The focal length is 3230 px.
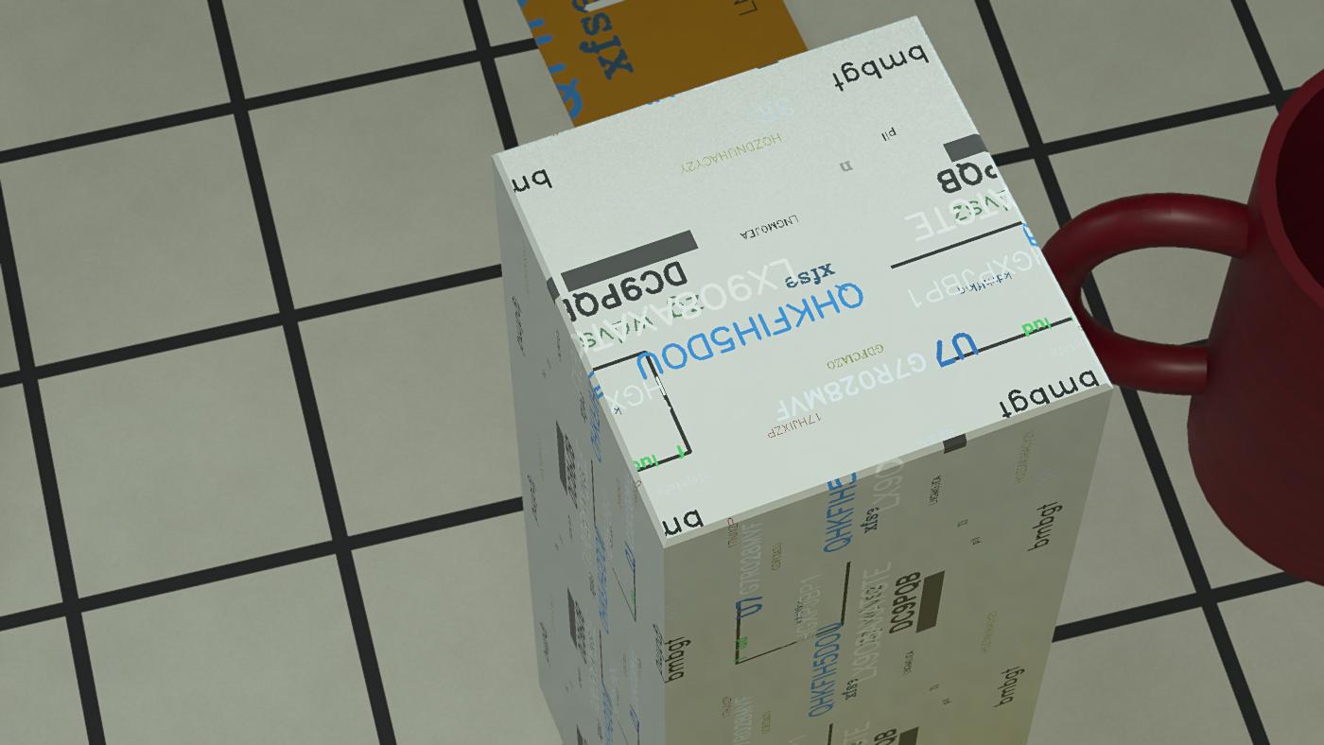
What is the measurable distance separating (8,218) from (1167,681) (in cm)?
25.9

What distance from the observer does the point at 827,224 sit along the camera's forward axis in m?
0.457

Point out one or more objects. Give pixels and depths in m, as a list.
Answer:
- box (792,412): 0.442 m

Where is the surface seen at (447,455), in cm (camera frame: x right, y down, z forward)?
(-4.3, 1.7, 65.3)

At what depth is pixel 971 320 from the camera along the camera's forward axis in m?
0.449

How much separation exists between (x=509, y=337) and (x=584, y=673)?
75 mm

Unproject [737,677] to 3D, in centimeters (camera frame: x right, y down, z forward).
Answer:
(1.1, 4.5, 48.0)

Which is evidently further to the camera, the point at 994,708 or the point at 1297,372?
the point at 1297,372

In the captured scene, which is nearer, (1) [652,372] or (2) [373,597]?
(1) [652,372]

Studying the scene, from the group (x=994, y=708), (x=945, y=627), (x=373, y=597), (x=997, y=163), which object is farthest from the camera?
(x=997, y=163)

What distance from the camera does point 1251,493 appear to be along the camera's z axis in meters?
0.627

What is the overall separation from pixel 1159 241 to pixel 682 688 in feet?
0.521

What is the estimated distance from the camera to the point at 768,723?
50.1 cm

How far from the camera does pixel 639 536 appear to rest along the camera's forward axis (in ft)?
1.473

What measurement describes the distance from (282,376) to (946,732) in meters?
0.188

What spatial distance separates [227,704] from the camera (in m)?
0.627

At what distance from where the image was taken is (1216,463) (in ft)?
2.082

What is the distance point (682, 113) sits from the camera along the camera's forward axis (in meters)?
0.466
